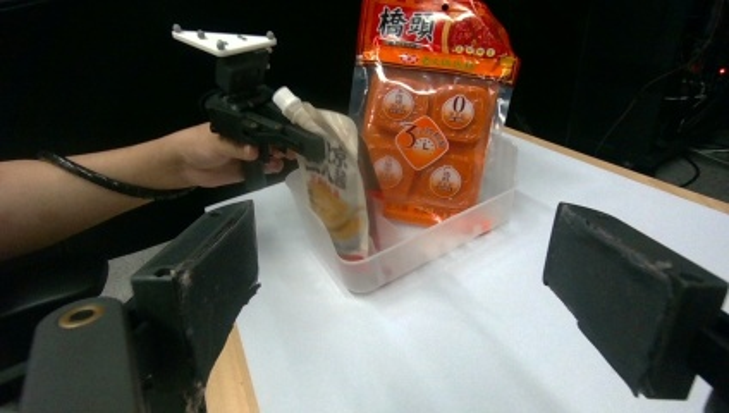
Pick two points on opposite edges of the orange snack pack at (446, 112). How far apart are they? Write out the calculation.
True size ~ 17.8 cm
Endpoints: (350, 101), (502, 119)
Size in pixels = sqrt((502 - 350)**2 + (119 - 101)**2) = 153 px
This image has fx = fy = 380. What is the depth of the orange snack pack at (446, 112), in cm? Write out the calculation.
Distance = focal length * true size / size in pixels = 380 * 17.8 / 153 = 44.2 cm
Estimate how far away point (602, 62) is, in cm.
133.0
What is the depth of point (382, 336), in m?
0.330
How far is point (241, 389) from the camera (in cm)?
31.4
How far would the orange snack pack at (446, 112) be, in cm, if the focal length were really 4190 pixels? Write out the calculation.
Distance = focal length * true size / size in pixels = 4190 * 17.8 / 153 = 487.5 cm
